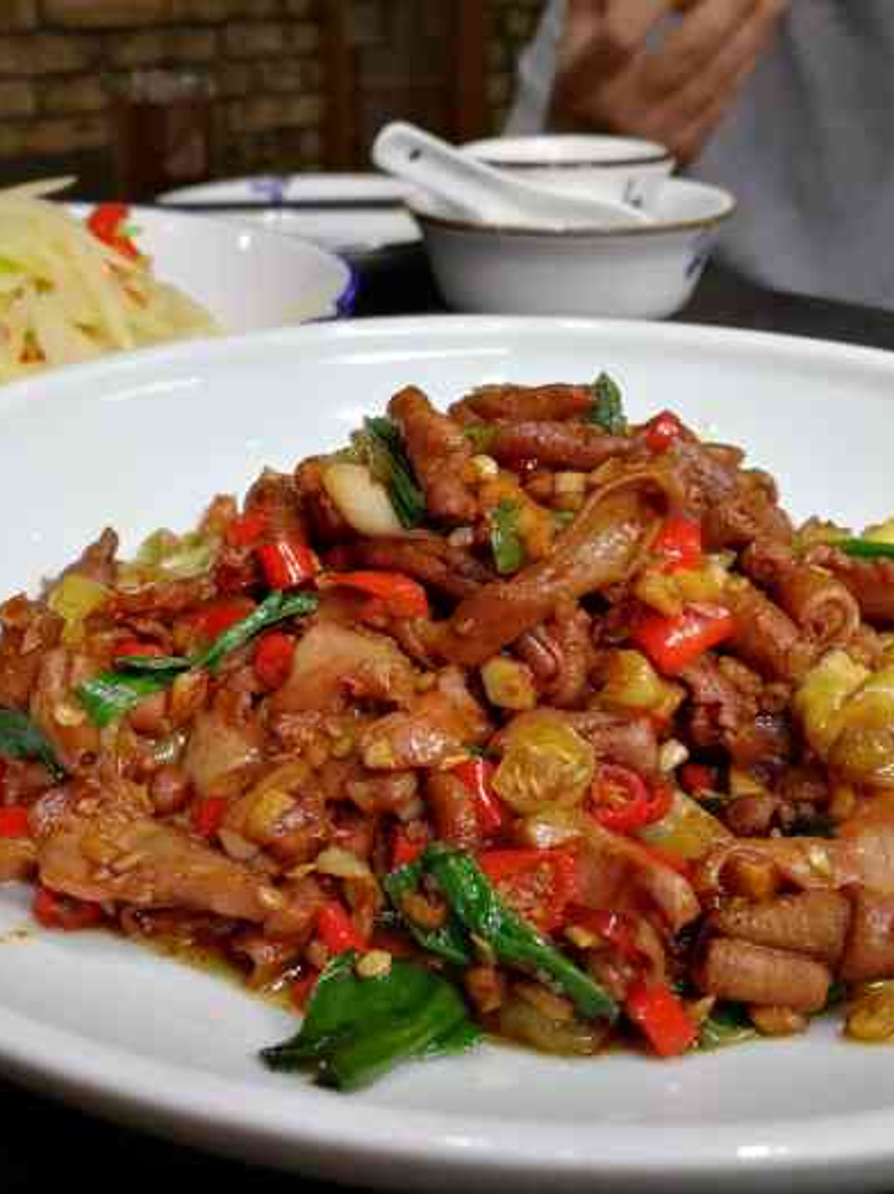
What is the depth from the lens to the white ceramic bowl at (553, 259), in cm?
50.1
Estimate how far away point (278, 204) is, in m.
0.638
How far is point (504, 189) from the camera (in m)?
0.527
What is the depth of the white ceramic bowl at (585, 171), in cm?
55.3
